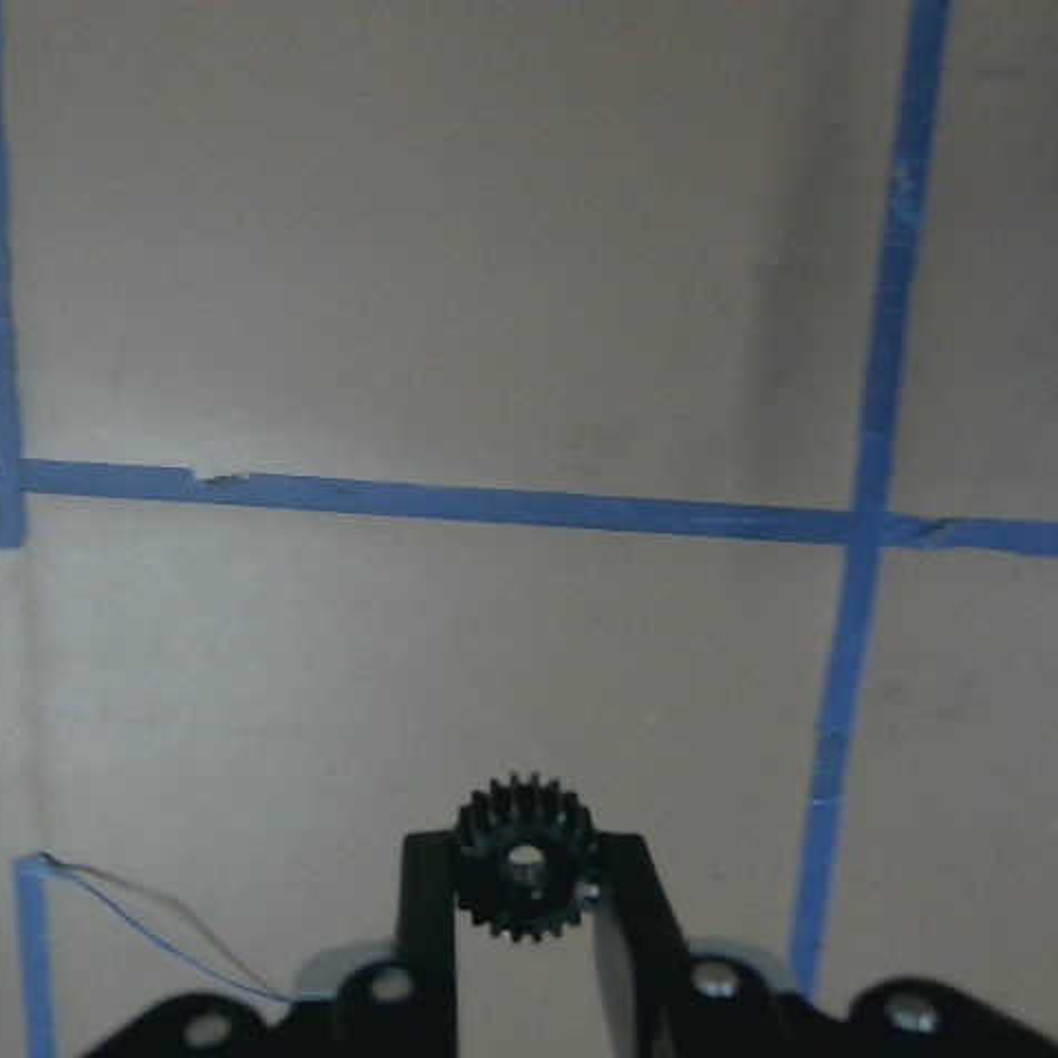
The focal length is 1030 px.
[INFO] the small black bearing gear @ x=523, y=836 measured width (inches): 0.8
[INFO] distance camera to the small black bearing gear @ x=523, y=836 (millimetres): 154
